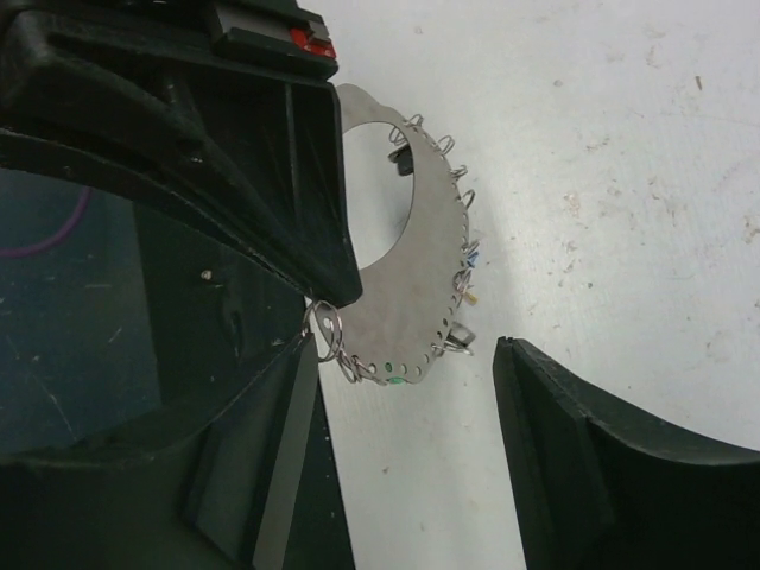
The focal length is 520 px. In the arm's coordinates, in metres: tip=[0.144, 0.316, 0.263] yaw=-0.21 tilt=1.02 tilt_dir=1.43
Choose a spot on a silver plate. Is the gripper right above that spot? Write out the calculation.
Silver plate: at (398, 321)
Going straight down, the gripper lands at: (426, 351)
Offset right in the picture ≈ -0.012 m
Offset up in the picture ≈ 0.013 m
Picture right, in the arm's axes = (cos(yaw), sin(yaw)) = (cos(-0.21), sin(-0.21)) = (0.978, -0.208)
Picture up, in the arm's axes = (-sin(yaw), cos(yaw)) = (0.208, 0.978)
Move = offset right × picture right + offset up × picture up = -0.012 × (0.978, -0.208) + 0.013 × (0.208, 0.978) = (-0.009, 0.015) m
Goal = tip + move = (0.144, 0.316) + (-0.009, 0.015) = (0.135, 0.331) m
Length of the move = √((-0.009)² + 0.015²) = 0.017 m
Lined up (within 0.02 m)? 0.017 < 0.02, so yes
